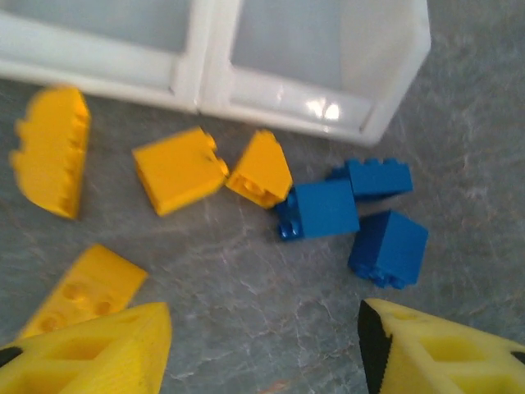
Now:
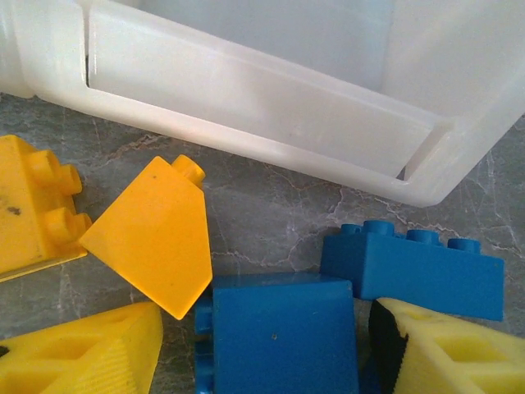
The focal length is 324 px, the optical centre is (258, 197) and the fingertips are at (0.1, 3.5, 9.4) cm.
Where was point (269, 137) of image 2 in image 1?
[302, 119]
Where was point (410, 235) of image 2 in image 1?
[366, 163]
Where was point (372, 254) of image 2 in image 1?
[353, 173]
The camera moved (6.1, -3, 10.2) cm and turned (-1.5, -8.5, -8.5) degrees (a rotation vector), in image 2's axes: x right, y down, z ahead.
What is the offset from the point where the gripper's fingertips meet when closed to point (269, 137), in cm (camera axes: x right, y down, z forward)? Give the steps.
Same point in image 1: (302, 119)
Lens distortion: small
Without the rotation = (302, 119) rotated by (1.5, 8.5, 8.5) degrees = (365, 118)
Disparity in x = 365 - 269 = 96 px
Pixels from centre = 365 - 258 = 107 px
Depth = (focal length * move right - pixels from centre * move ahead) / disparity = (324 * 6.1 - 107 * 10.2) / 96 = (1976.4 - 1091.4) / 96 = 885 / 96 = 9.2 cm
Right of the camera = (x - centre x) * depth / focal length = (269 - 258) * 9.2 / 324 = 0.3 cm
Down from the camera = (y - centre y) * depth / focal length = (137 - 197) * 9.2 / 324 = -1.7 cm
From the fingertips = (right, down, depth) - fingertips = (0.3, -1.7, 9.2) - (0.1, 3.5, 9.4) = (0.2, -5.2, -0.2) cm
If I closed now, would that point be between the fingertips? no
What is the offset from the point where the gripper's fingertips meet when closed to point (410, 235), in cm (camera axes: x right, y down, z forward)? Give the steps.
Same point in image 1: (366, 163)
Lens distortion: small
Without the rotation = (366, 163) rotated by (1.5, 8.5, 8.5) degrees = (428, 173)
Disparity in y = 173 - 235 = -62 px
Pixels from centre = 173 - 197 = -24 px
Depth = (focal length * move down - pixels from centre * move ahead) / disparity = (324 * (-3) - (-24) * 10.2) / (-62) = (-972 - (-244.8)) / (-62) = -727.2 / (-62) = 11.7 cm
Right of the camera = (x - centre x) * depth / focal length = (410 - 258) * 11.7 / 324 = 5.5 cm
Down from the camera = (y - centre y) * depth / focal length = (235 - 197) * 11.7 / 324 = 1.4 cm
From the fingertips = (right, down, depth) - fingertips = (5.5, 1.4, 11.7) - (0.1, 3.5, 9.4) = (5.4, -2.1, 2.3) cm
If I closed now, would that point be between the fingertips? no
